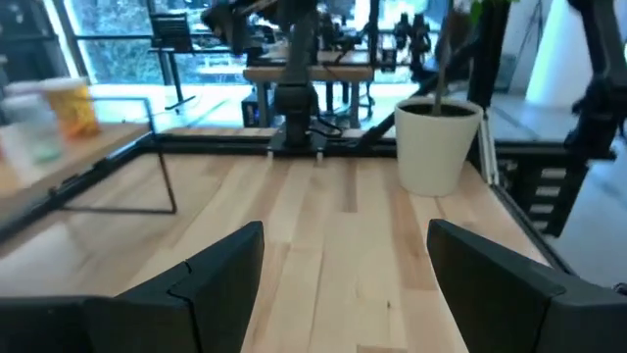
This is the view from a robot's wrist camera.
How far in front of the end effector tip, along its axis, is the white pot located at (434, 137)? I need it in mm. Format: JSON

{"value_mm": 371}

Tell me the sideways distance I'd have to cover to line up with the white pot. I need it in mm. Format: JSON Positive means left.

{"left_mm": -164}

